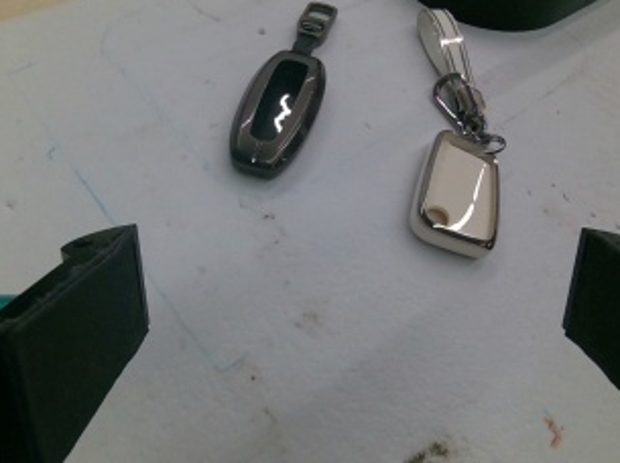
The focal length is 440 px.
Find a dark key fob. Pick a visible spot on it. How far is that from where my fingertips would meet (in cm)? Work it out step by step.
Where the fingertips would meet: at (348, 248), depth ≈ 11.4 cm
Dark key fob: at (275, 112), depth ≈ 23.0 cm
Forward = object depth - fingertip depth = 23.0 - 11.4 = 11.6 cm
Right of the fingertips ≈ -2.8 cm
Down from the fingertips ≈ -6.3 cm
Straight-line distance = sqrt(forward^2 + right^2 + down^2) = sqrt(11.6^2 + (-2.8)^2 + (-6.3)^2) = 13.5 cm
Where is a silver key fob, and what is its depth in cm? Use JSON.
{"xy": [454, 191], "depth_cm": 21.7}
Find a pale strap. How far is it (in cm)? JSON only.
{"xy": [444, 33], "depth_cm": 27.6}
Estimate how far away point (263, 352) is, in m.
0.181
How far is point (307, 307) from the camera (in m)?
0.194
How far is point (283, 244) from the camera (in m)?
0.208
